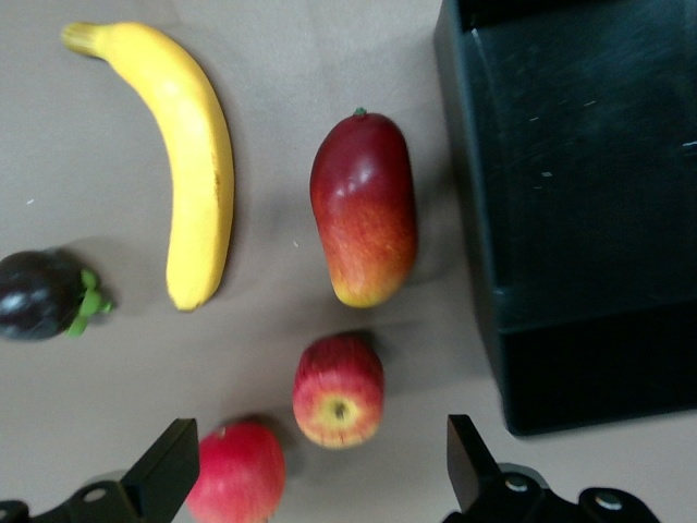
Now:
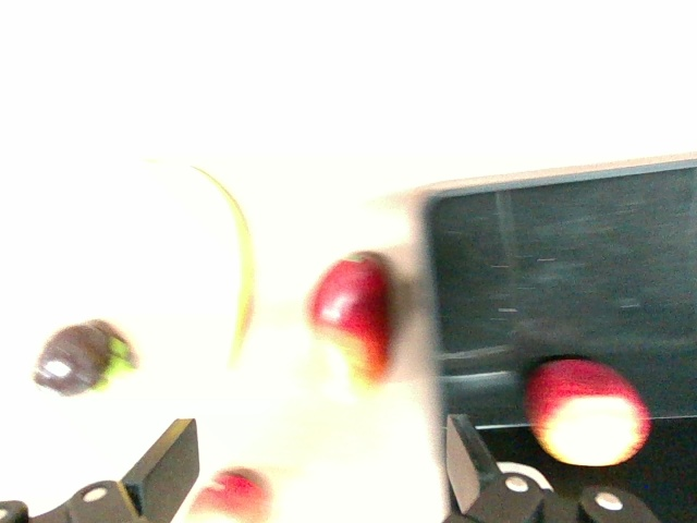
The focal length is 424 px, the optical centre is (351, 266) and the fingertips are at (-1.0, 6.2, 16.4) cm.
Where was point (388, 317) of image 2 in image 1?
[410, 187]
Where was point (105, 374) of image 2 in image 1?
[73, 307]
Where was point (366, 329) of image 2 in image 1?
[385, 201]
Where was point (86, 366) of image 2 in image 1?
[48, 298]
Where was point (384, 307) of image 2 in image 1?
[405, 173]
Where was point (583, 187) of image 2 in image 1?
[621, 6]
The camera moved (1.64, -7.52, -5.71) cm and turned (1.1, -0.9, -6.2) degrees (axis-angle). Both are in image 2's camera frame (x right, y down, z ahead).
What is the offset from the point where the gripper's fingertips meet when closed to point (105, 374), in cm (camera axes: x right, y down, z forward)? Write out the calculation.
Same point in image 1: (73, 307)
Lens distortion: small
Corrected for the turn = (73, 307) rotated by (-1.1, 0.9, 6.2) degrees = (79, 285)
Parallax in y = 285 - 374 = -89 px
Pixels from centre = 285 - 266 = 19 px
Depth = (focal length · move down - pixels from centre · move ahead) / parallax = (424 · (-7.52) - 19 · (-5.71)) / (-89) = (-3188.48 - (-108.49)) / (-89) = -3079.99 / (-89) = 34.6 cm
Right of the camera ≈ -20.4 cm
Down from the camera ≈ 8.9 cm
From the fingertips = (right, down, depth) - fingertips = (-20.4, 8.9, 34.6) - (-1.0, 6.2, 16.4) = (-19.4, 2.7, 18.2) cm
Would the fingertips close on that exact spot? no
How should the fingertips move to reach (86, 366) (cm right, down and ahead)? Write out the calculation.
Same point in image 1: (48, 298)
Lens distortion: small
Corrected for the turn = (48, 298) rotated by (-1.1, 0.9, 6.2) degrees = (56, 274)
Parallax in y = 274 - 366 = -92 px
Pixels from centre = 274 - 266 = 8 px
Depth = (focal length · move down - pixels from centre · move ahead) / parallax = (424 · (-7.52) - 8 · (-5.71)) / (-92) = (-3188.48 - (-45.68)) / (-92) = -3142.8 / (-92) = 34.2 cm
Right of the camera ≈ -21.7 cm
Down from the camera ≈ 8.2 cm
From the fingertips = (right, down, depth) - fingertips = (-21.7, 8.2, 34.2) - (-1.0, 6.2, 16.4) = (-20.7, 2.0, 17.8) cm
Would the fingertips close on that exact spot? no
